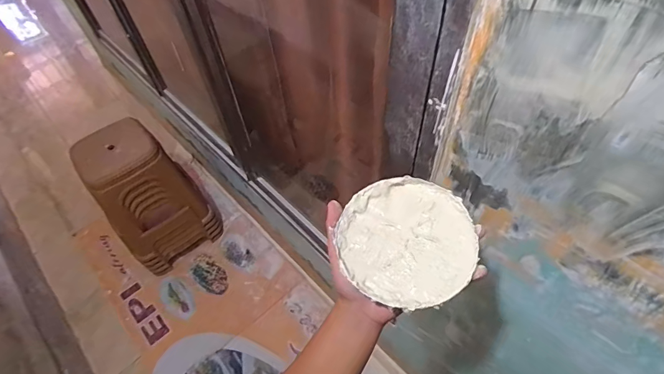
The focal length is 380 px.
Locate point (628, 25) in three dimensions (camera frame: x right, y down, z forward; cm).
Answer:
(22.1, -12.0, 28.3)

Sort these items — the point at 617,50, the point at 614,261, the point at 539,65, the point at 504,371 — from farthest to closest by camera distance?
the point at 504,371
the point at 614,261
the point at 539,65
the point at 617,50

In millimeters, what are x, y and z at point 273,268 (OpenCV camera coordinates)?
(-259, 360, 1669)

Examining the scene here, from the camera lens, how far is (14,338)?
1.278 metres

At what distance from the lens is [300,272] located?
5.480ft

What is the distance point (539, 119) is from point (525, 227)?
0.167m

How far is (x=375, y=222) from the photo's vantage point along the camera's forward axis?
0.444 m

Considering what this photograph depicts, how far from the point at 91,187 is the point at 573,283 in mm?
1316

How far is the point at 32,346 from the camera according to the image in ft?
4.314

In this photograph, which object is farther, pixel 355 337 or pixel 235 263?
pixel 235 263

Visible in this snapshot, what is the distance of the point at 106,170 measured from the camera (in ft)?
4.146

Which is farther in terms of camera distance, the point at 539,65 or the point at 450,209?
the point at 450,209

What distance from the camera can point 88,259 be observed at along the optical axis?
5.302 ft

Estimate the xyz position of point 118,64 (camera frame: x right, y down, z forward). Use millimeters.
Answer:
(-1322, -759, 2355)

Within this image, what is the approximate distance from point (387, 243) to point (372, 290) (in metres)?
0.057

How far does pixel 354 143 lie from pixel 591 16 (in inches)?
64.53

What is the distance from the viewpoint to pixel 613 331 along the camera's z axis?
1.584 ft

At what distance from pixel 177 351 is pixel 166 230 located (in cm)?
45.8

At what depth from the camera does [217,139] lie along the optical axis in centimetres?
155.9

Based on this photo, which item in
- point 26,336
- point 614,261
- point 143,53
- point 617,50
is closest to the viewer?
point 617,50

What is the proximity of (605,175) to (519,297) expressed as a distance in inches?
11.67

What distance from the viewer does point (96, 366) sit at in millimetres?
1393

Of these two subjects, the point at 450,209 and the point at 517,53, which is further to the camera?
the point at 450,209
